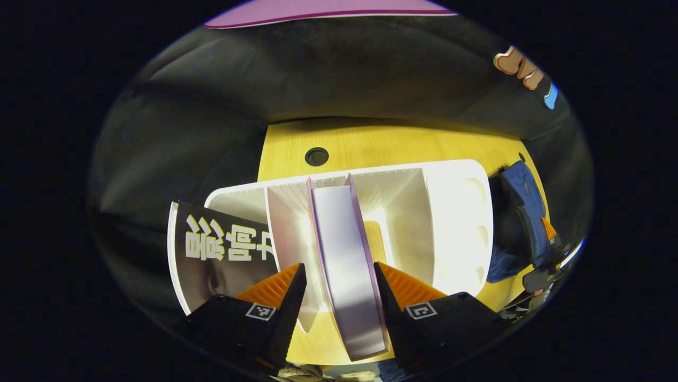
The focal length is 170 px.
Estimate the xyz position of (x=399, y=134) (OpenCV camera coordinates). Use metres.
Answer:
(0.157, -0.177, 0.406)

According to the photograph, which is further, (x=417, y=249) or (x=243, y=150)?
(x=243, y=150)

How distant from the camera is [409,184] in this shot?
0.196m

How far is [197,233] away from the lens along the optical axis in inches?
4.26

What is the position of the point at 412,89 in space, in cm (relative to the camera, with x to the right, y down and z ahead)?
(13.0, -21.0, 22.8)

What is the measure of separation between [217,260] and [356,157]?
0.357 metres

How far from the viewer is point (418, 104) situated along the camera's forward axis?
0.282 metres

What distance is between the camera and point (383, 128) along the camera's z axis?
1.358ft

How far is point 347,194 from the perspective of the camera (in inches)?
5.48

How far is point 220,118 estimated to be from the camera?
264mm

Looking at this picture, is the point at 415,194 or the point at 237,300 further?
the point at 415,194

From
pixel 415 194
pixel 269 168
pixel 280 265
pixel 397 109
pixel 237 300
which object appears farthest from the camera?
pixel 269 168

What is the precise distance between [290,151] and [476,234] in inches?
16.81

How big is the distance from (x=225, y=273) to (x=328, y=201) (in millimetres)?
134

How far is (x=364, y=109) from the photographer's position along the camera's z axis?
313 millimetres

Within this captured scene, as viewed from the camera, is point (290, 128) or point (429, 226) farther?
point (290, 128)

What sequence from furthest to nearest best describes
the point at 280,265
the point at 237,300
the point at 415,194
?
the point at 415,194 → the point at 280,265 → the point at 237,300

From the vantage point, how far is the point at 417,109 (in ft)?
0.991

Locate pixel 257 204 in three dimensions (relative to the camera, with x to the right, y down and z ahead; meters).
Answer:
(-0.103, 0.016, 0.193)

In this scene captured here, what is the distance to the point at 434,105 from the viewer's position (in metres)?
0.275

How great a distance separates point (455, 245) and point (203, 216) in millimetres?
276

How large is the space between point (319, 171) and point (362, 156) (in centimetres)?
10.8

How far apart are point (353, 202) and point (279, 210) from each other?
9.8 cm
